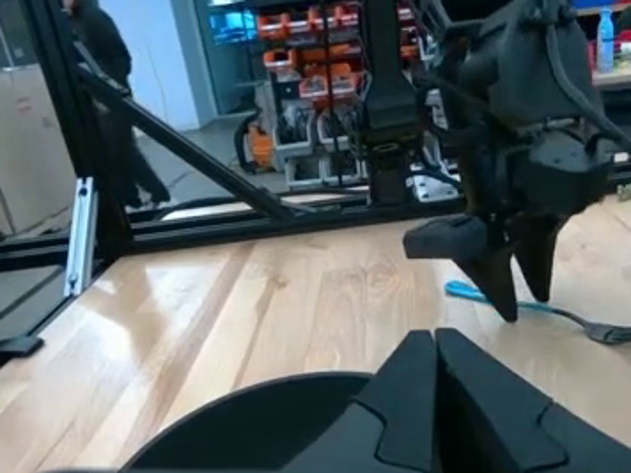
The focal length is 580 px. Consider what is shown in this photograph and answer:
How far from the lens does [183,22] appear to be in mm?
4523

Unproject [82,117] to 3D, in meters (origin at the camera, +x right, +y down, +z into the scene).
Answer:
(-0.265, -0.136, 0.695)

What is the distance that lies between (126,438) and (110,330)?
0.595 feet

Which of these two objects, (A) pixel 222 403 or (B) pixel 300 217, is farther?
(B) pixel 300 217

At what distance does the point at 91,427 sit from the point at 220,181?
14.30 inches

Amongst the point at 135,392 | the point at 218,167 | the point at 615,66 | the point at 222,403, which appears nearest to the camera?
the point at 222,403

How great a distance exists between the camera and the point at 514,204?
1.306ft

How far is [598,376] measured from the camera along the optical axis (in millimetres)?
355

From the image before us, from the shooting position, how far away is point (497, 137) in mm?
388

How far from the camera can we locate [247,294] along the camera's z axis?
0.577 meters

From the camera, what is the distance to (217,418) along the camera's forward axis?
10.50 inches

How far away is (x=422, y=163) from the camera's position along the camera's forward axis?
738 millimetres

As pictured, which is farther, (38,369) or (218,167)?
(218,167)

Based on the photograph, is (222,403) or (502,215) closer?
(222,403)

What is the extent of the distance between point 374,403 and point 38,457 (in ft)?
1.271

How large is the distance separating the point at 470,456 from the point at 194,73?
4.829 metres

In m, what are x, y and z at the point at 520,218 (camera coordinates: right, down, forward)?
(0.154, -0.013, 0.420)

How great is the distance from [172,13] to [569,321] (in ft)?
15.140

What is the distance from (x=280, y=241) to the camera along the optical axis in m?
0.710

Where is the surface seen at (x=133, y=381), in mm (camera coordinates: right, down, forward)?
(-139, 113, 458)

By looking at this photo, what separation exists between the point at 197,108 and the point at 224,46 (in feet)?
1.727

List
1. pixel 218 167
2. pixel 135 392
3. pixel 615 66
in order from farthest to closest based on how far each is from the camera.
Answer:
pixel 615 66
pixel 218 167
pixel 135 392

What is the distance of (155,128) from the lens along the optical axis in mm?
700
